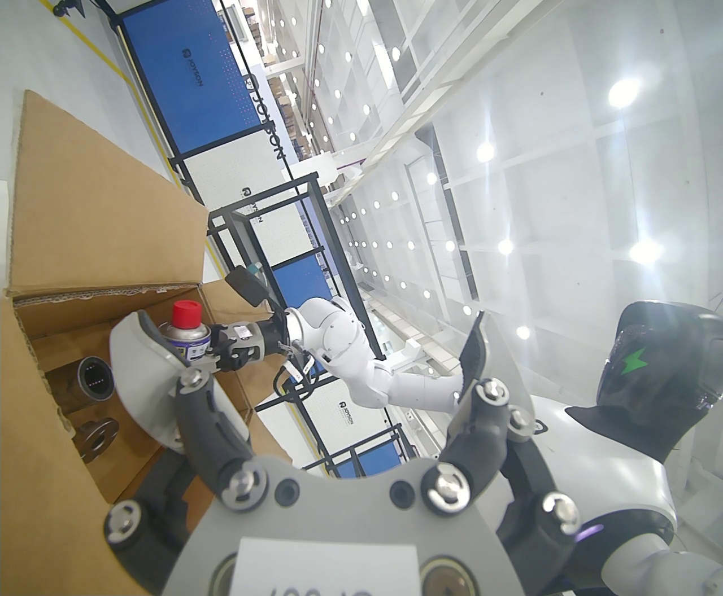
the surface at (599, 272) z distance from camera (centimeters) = 397.9
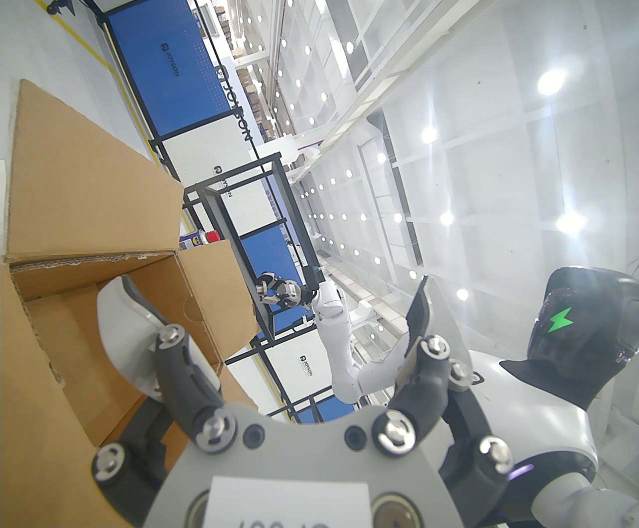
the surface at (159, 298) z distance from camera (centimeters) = 43.5
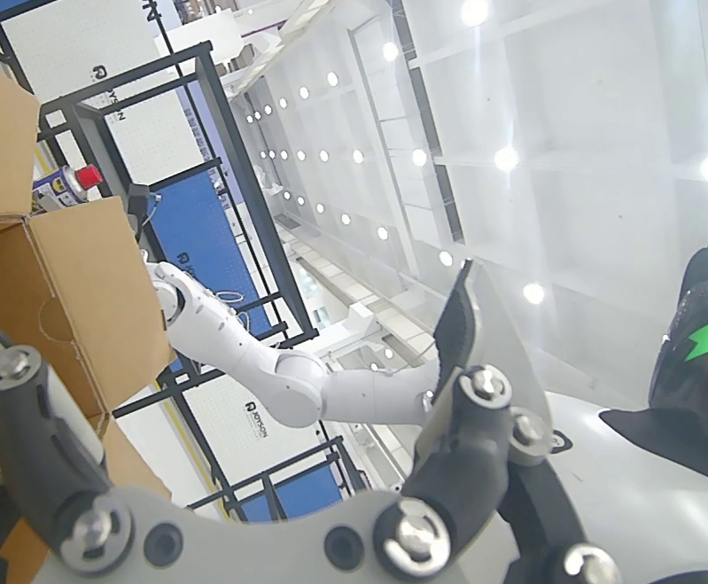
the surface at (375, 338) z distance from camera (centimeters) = 799.2
